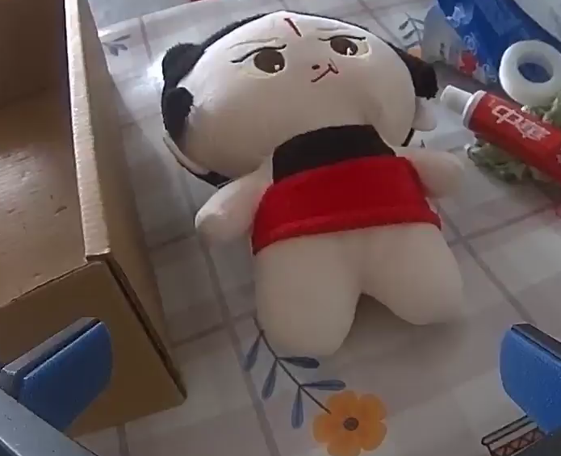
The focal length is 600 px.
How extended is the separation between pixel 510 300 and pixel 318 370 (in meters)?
0.108

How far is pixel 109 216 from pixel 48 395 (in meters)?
0.147

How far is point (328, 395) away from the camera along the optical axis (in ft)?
0.933

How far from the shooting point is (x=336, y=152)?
29.7 centimetres

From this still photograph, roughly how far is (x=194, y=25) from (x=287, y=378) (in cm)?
40.8

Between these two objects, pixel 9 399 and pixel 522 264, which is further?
pixel 522 264

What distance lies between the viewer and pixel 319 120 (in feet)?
1.007

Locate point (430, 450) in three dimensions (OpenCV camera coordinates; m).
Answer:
(0.067, 0.102, 0.256)

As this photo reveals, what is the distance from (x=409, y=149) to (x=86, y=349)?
228 mm

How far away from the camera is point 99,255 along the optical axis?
0.221 meters

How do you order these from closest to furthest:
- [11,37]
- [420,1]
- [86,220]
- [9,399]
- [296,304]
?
[9,399], [86,220], [296,304], [11,37], [420,1]

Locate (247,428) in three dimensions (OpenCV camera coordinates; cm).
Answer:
(-1.6, 9.7, 28.2)

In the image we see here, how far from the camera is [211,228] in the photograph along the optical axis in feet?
0.950

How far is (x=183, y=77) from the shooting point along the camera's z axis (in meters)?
0.346

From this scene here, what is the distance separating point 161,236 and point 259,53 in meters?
0.136

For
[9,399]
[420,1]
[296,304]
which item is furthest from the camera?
[420,1]

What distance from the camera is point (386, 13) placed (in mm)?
554

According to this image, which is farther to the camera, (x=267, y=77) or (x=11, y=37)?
(x=11, y=37)

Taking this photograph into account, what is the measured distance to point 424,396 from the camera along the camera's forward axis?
0.899 ft

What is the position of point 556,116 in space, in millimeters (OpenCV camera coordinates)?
(177, -70, 357)

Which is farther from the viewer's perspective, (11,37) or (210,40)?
(11,37)

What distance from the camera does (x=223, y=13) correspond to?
1.930 feet

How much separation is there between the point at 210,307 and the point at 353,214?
0.348ft
